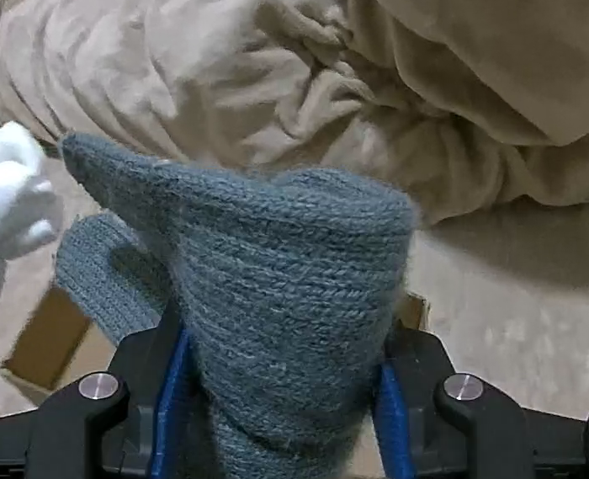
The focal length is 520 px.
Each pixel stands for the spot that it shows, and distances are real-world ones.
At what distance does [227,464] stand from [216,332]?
34 millimetres

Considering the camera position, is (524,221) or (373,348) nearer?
(373,348)

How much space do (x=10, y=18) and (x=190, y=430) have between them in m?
0.67

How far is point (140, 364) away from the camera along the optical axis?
93 mm

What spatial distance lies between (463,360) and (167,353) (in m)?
0.30

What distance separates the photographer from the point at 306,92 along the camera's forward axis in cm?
42.5

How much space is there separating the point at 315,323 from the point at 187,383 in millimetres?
31

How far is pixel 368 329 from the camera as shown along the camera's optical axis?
93 mm

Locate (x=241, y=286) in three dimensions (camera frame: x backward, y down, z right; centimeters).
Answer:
(-9.5, 0.9, -1.0)

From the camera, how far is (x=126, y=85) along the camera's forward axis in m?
0.48

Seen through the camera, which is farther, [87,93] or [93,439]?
[87,93]

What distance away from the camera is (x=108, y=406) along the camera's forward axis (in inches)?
3.09

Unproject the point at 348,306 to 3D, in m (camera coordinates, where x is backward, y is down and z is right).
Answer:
(-0.090, 0.012, 0.009)

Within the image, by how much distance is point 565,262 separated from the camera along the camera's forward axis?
39.7 cm

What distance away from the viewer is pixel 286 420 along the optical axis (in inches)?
4.01

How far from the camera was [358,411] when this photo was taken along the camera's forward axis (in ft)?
0.34

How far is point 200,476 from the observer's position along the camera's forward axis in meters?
0.11

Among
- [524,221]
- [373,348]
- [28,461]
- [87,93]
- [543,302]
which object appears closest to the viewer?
[28,461]

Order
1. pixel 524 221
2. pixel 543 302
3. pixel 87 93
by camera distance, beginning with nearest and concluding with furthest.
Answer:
pixel 543 302 → pixel 524 221 → pixel 87 93

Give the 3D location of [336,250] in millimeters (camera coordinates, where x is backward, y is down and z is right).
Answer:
(-89, 2, 7)

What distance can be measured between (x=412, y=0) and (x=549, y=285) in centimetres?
24.7

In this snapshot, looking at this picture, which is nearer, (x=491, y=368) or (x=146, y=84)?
(x=491, y=368)

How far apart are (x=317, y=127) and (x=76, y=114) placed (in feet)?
0.93
